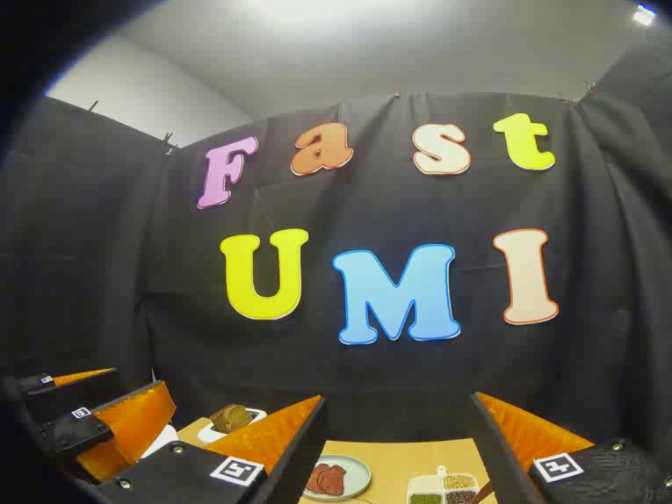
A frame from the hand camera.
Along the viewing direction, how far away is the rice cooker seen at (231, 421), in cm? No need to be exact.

51 centimetres.

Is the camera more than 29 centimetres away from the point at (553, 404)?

Yes.

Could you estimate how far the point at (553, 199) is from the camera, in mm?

695 millimetres.

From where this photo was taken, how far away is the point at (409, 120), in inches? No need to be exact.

37 inches.

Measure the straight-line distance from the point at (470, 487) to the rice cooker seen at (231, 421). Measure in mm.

553 millimetres.

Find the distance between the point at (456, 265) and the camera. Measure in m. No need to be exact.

0.74 metres.

